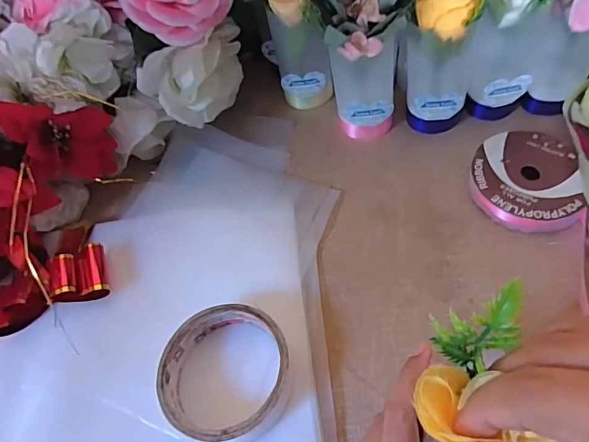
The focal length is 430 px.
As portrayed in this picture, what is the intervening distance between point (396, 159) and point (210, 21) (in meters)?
0.202

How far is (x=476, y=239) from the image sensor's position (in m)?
0.343

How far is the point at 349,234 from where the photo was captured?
360 mm

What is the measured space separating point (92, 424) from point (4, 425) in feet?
0.207

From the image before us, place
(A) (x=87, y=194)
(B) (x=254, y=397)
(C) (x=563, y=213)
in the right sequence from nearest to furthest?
(B) (x=254, y=397)
(C) (x=563, y=213)
(A) (x=87, y=194)

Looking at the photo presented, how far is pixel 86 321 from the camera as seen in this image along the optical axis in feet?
1.114

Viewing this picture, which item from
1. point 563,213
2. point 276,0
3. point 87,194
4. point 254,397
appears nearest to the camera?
point 254,397

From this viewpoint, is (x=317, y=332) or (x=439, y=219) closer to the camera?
(x=317, y=332)

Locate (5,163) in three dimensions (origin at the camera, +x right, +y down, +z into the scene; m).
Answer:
(-0.239, -0.049, 0.370)

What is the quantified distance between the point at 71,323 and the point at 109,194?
13.2 cm

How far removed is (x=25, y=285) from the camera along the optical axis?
13.85 inches

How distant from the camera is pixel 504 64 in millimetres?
386

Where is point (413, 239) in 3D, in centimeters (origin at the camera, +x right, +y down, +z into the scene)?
(9.9, 1.5, 35.0)

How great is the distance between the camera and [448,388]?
0.162 metres

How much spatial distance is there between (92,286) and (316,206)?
190 mm

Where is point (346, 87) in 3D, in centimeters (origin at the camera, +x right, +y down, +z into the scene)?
(4.9, -12.3, 38.8)

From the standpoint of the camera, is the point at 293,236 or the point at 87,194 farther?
the point at 87,194

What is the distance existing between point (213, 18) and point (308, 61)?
0.101m

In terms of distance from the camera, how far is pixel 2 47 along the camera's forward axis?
36.0cm

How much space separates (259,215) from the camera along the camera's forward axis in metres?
0.380

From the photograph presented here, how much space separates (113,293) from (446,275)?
0.860 feet

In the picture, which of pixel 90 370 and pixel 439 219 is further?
pixel 439 219

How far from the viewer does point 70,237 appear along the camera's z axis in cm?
38.6
